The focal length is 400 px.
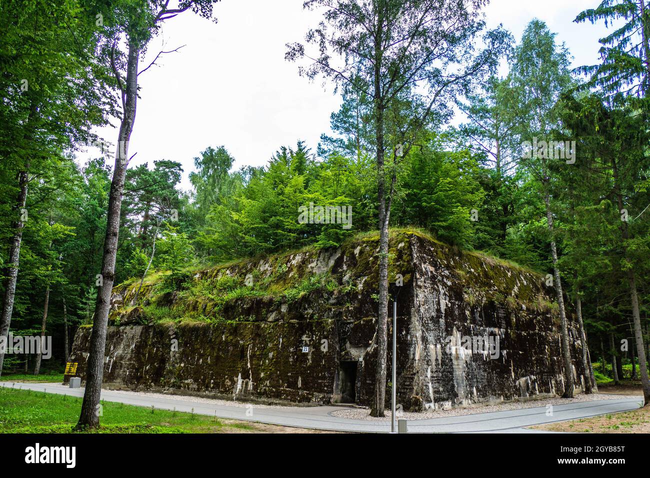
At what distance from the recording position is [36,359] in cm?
3572

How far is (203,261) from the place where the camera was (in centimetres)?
2569

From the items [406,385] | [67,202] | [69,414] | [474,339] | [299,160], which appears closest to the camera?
[69,414]

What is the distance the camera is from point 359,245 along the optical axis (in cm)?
1728

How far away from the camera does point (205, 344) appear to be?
18750mm

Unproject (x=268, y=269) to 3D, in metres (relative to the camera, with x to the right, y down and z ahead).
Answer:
(-2.87, 1.53, 20.27)

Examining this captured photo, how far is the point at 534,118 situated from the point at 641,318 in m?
15.0

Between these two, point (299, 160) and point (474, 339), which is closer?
point (474, 339)

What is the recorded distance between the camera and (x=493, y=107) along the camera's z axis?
76.6 ft

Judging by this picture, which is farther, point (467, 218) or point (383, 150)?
point (467, 218)

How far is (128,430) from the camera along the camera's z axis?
7289 millimetres

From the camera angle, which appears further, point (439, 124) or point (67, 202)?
point (67, 202)

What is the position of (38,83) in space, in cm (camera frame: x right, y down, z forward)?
(-719, -390, 1005)

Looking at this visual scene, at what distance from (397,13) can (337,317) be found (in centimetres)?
1118

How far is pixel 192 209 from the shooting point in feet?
124

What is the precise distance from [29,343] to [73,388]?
2067 centimetres

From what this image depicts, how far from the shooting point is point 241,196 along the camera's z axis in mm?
23797

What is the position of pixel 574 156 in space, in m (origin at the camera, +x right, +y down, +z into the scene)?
(10.09, -3.34, 16.19)

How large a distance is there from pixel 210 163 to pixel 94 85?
103 feet

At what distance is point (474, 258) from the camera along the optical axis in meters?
18.3

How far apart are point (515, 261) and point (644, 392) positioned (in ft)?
30.9

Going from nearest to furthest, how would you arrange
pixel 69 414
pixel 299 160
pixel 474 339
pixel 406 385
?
pixel 69 414, pixel 406 385, pixel 474 339, pixel 299 160
